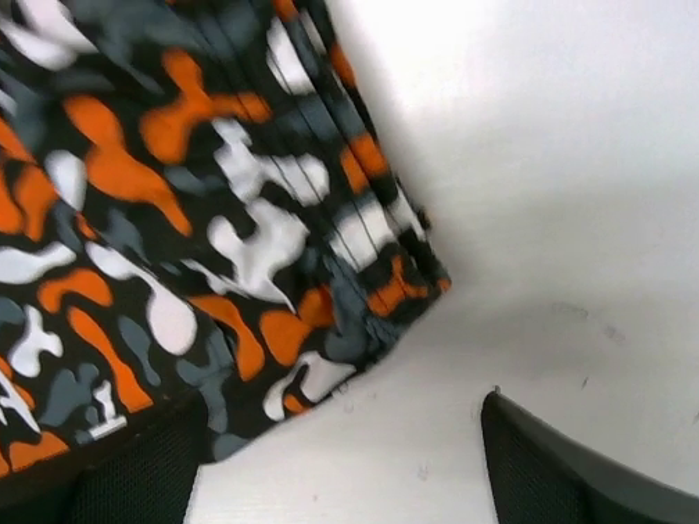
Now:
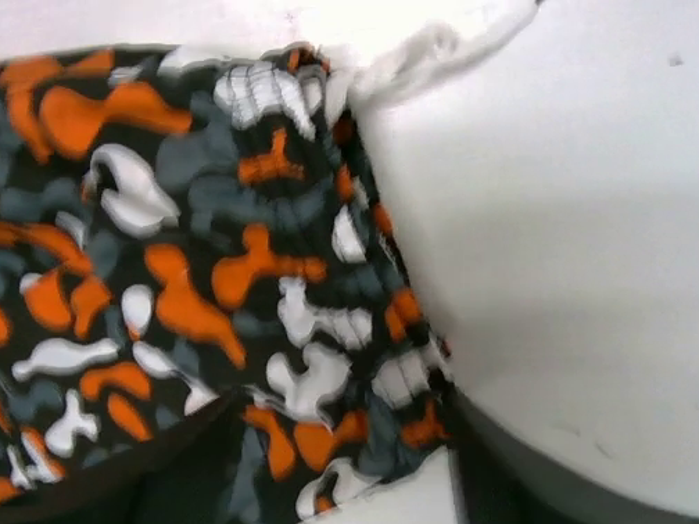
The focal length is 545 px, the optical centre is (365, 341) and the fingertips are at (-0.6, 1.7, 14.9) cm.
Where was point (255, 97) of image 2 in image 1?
out of view
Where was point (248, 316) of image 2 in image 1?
[188, 174]
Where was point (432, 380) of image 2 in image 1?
[403, 241]
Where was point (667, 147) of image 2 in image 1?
out of view
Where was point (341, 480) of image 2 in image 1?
[311, 370]
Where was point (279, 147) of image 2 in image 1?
out of view
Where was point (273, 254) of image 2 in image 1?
[206, 92]
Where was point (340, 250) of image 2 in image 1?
[282, 77]
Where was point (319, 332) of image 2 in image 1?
[267, 184]
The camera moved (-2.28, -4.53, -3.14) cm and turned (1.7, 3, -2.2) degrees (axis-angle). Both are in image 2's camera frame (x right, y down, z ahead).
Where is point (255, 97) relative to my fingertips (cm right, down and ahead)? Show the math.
Same point in image 1: out of view, so can't triangulate
Depth by eye ≈ 18.5 cm
Right of the camera = (x - centre x) · depth / focal length = (255 - 365) · 18.5 / 545 = -3.7 cm
Down from the camera = (y - centre y) · depth / focal length = (97 - 341) · 18.5 / 545 = -8.3 cm
Offset = (right, down, depth) - fingertips = (-3.7, -8.3, 18.5) - (-0.6, 1.7, 14.9) = (-3.1, -10.0, 3.6) cm
Would closing now pinch that exact spot? no
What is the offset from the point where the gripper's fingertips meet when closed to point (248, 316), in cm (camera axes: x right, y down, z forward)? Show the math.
Same point in image 1: (188, 174)
Lens distortion: small
Without the rotation = (188, 174) rotated by (-1.7, -3, 2.2) degrees = (164, 181)
Parallax in y = 181 - 316 = -135 px
Pixels from centre = 181 - 341 = -160 px
Depth = (focal length · move down - pixels from centre · move ahead) / parallax = (545 · (-4.53) - (-160) · (-3.14)) / (-135) = (-2468.85 - 502.4) / (-135) = -2971.25 / (-135) = 22.0 cm
Right of the camera = (x - centre x) · depth / focal length = (248 - 365) · 22.0 / 545 = -4.7 cm
Down from the camera = (y - centre y) · depth / focal length = (316 - 341) · 22.0 / 545 = -1.0 cm
Offset = (right, down, depth) - fingertips = (-4.7, -1.0, 22.0) - (-0.6, 1.7, 14.9) = (-4.1, -2.7, 7.1) cm
Would closing now pinch that exact spot? no
